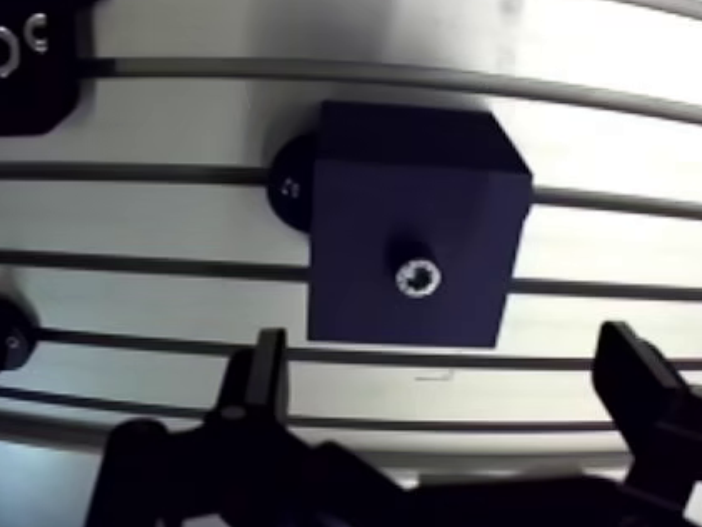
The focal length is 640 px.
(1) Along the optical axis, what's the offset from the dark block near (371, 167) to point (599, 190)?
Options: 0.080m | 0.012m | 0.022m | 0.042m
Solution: 0.080m
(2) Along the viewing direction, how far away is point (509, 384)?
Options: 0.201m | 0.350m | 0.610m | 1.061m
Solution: 0.350m
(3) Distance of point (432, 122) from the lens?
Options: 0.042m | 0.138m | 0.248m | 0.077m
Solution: 0.248m
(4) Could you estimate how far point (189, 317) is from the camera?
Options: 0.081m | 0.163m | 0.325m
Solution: 0.325m
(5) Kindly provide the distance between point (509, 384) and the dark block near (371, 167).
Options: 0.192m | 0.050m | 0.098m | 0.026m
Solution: 0.192m
